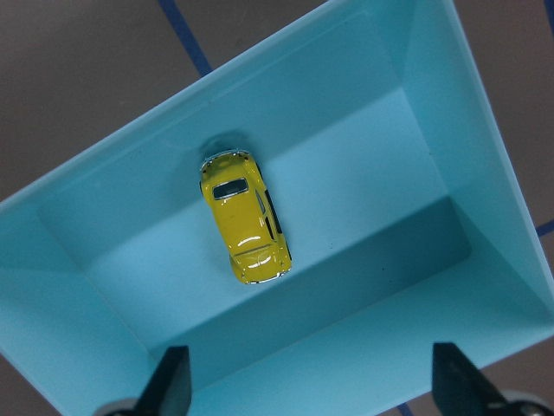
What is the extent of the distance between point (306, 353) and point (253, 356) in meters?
0.054

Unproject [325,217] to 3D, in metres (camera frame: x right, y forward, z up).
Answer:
(0.038, 0.326, -0.008)

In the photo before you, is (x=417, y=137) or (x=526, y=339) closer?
(x=526, y=339)

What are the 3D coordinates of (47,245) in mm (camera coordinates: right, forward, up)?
(-183, 317, -30)

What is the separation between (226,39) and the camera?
282 mm

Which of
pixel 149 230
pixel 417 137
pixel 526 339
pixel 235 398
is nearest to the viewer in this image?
pixel 526 339

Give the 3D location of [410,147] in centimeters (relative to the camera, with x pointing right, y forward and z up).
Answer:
(10.0, 30.7, 4.6)

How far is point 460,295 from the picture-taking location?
1.027 ft

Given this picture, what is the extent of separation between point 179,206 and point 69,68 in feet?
0.416

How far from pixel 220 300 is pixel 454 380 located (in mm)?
249

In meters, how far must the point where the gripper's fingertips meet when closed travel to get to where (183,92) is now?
0.137

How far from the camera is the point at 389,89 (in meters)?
0.291

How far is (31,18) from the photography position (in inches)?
11.02

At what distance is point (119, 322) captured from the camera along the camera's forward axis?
351mm

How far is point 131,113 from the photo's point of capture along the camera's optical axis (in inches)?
11.76

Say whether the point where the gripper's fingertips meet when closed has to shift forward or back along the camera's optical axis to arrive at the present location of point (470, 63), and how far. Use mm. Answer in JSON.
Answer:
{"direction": "forward", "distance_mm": 43}

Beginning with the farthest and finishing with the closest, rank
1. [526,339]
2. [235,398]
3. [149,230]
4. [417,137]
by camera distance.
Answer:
[235,398] > [149,230] > [417,137] > [526,339]

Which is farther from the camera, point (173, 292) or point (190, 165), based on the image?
point (173, 292)

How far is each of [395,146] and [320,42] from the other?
0.311 feet

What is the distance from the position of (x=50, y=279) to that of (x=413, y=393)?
274 millimetres

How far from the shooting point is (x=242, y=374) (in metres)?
0.367

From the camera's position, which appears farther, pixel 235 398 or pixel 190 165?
pixel 235 398

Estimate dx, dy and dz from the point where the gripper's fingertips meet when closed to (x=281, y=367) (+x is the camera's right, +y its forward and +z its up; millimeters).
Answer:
(-9, 189, -81)

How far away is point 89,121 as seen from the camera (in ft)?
0.988

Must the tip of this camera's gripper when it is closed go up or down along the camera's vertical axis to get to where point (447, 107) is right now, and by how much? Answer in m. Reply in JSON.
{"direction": "up", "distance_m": 0.119}

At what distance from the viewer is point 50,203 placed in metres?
0.317

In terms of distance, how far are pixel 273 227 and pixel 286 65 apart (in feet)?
0.380
